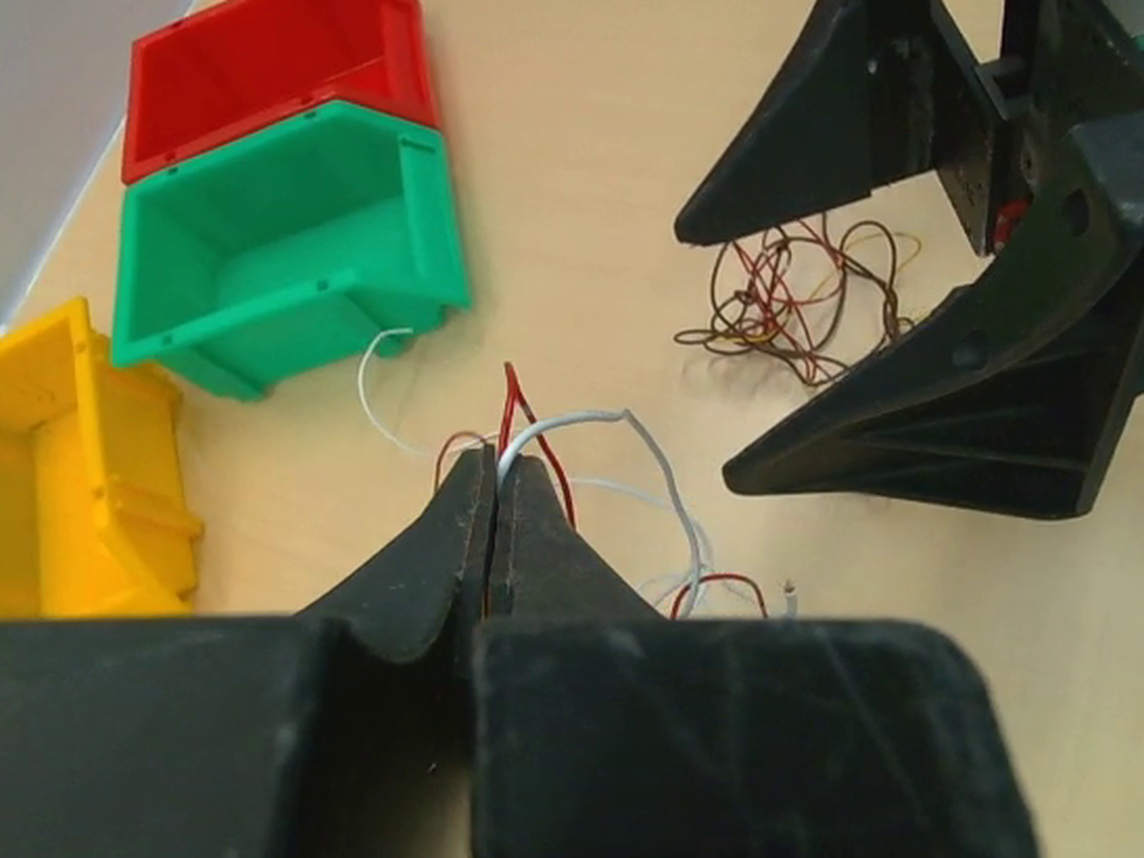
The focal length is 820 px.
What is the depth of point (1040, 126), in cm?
17.0
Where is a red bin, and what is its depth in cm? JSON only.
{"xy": [328, 32], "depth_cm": 52.8}
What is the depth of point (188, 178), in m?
0.46
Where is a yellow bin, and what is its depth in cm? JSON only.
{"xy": [44, 512], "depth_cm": 48.8}
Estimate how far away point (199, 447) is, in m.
0.48
